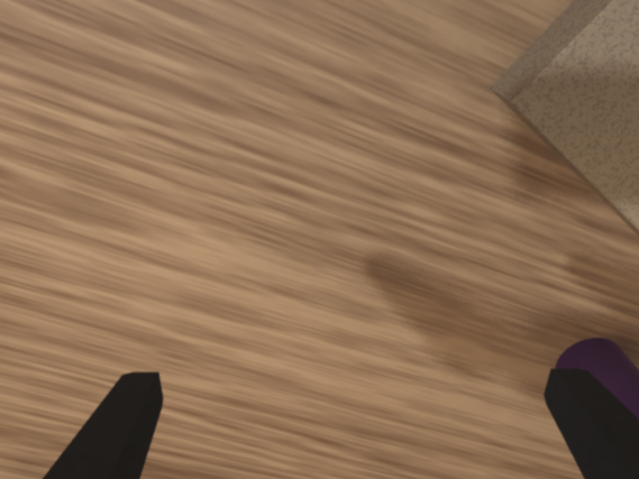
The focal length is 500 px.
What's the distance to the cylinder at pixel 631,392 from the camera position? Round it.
10 inches
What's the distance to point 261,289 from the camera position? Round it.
10 inches
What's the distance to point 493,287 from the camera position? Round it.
10 inches
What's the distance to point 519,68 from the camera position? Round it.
8 inches
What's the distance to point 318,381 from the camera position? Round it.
11 inches
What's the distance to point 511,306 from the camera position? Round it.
11 inches
